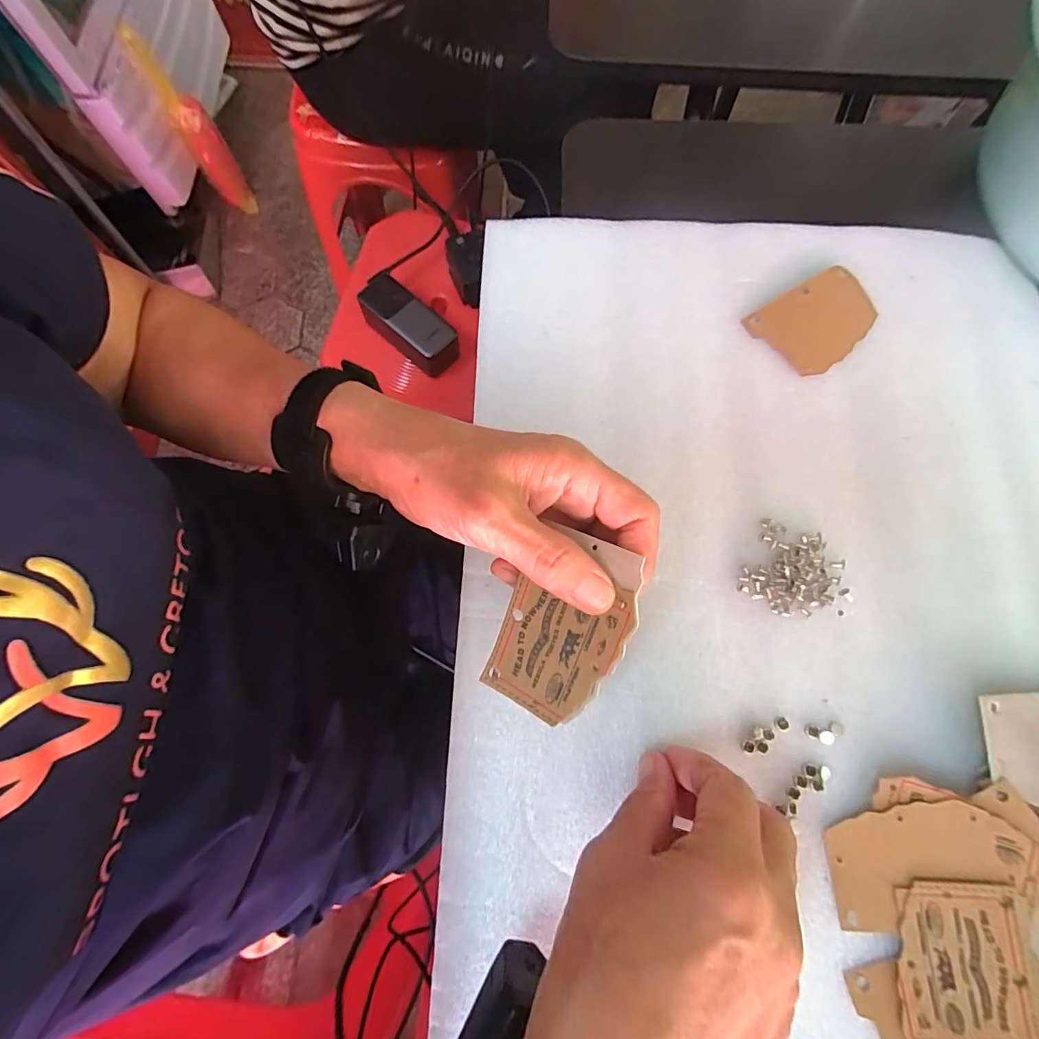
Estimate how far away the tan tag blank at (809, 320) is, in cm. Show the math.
Edge pixels: (754, 338), (851, 273)
Real span ≈ 7.4 cm
Span in the image = √((851 - 754)² + (338 - 273)²) = 117 px
Focal length ≈ 480 px
Distance from the camera = focal length · real span / span in the image = 480 · 7.4 / 117 = 30.4 cm
